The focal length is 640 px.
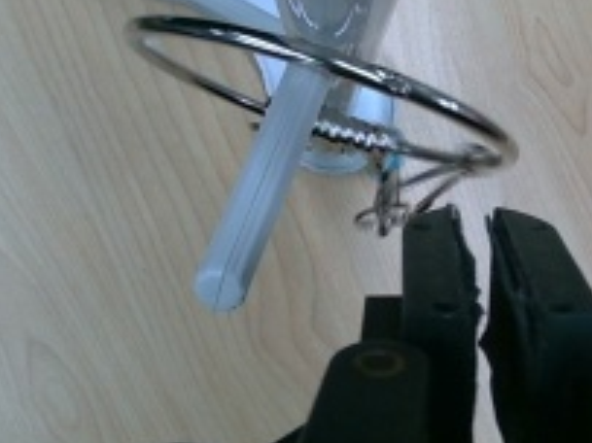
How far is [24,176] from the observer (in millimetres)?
311

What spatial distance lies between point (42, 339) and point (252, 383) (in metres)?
0.096

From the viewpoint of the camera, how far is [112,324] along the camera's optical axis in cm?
31.2

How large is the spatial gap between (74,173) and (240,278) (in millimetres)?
240

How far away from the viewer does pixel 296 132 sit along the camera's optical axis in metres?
0.102

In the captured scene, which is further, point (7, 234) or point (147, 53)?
point (7, 234)

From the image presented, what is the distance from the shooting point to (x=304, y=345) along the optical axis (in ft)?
1.009

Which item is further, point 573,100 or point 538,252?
point 573,100

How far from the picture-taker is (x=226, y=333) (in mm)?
309

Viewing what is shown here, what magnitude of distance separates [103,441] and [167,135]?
145mm

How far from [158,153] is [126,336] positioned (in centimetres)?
8.6

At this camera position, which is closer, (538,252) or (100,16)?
(538,252)

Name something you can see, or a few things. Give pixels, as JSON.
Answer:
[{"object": "small twisted clasp", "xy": [389, 205]}, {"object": "ring", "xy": [444, 115]}]

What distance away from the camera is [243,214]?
93 millimetres

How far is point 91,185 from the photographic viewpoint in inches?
12.19

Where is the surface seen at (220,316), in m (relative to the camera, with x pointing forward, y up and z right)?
(0.309, -0.044, -0.034)

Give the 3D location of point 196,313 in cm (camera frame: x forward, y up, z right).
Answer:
(30.9, -4.3, -4.4)

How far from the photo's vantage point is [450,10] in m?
0.295
